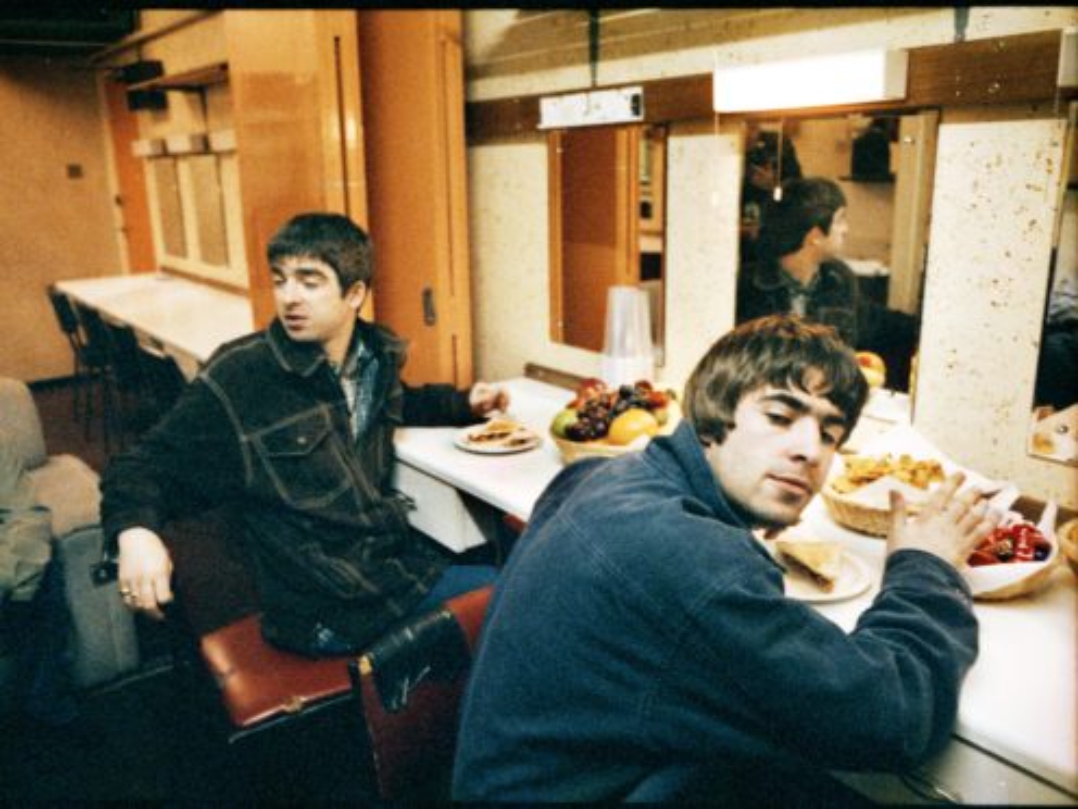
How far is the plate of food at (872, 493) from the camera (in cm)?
169.9
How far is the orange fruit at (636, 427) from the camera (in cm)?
203.7
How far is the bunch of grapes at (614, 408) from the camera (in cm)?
214.1
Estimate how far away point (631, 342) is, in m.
2.539
